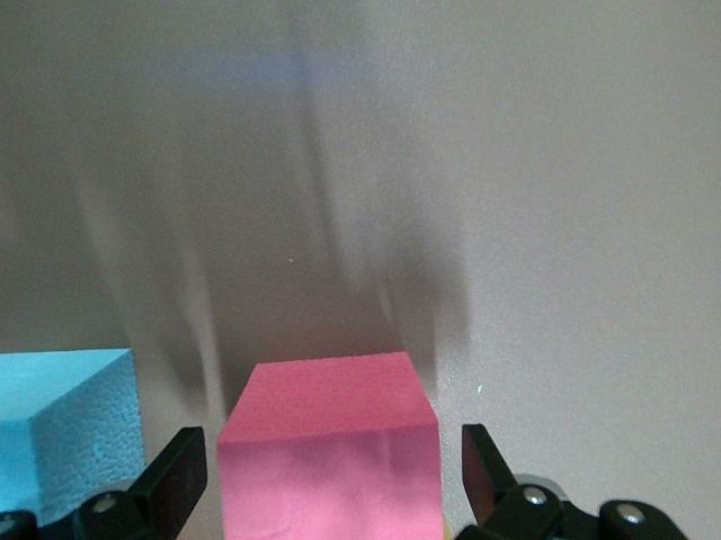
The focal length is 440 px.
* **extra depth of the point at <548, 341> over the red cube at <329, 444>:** 0.063 m.
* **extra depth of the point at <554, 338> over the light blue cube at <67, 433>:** 0.051 m.
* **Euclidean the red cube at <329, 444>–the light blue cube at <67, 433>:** 0.078 m.
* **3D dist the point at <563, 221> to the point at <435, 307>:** 0.061 m.
